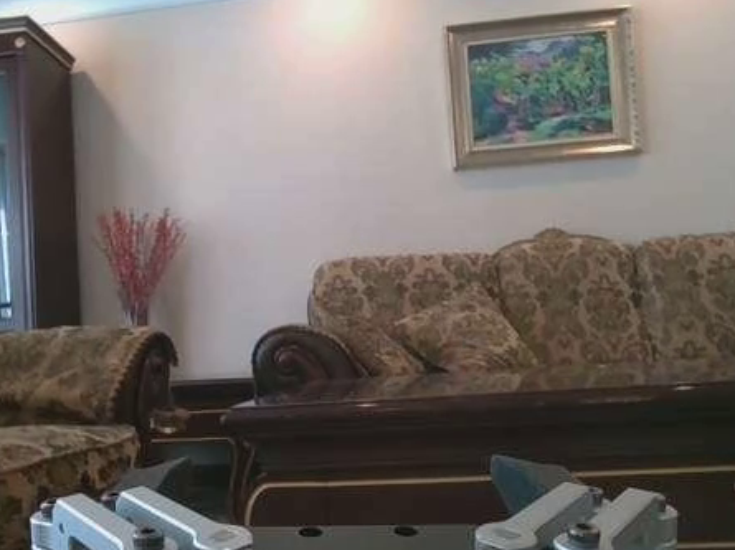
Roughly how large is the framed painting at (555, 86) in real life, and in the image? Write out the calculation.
Real size ≈ 78.7 cm
Opposite edges: (451, 97), (635, 79)
Size in pixels = √((635 − 451)² + (97 − 79)²) = 185 px
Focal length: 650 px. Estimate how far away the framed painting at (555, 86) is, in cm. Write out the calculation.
Distance from the camera = focal length × real size ÷ size in pixels = 650 × 78.7 ÷ 185 = 276.5 cm
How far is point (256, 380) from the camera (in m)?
2.059
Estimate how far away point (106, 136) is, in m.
3.121
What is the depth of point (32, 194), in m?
2.742
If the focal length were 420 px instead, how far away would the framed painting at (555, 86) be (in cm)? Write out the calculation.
Distance from the camera = focal length × real size ÷ size in pixels = 420 × 78.7 ÷ 185 = 178.7 cm
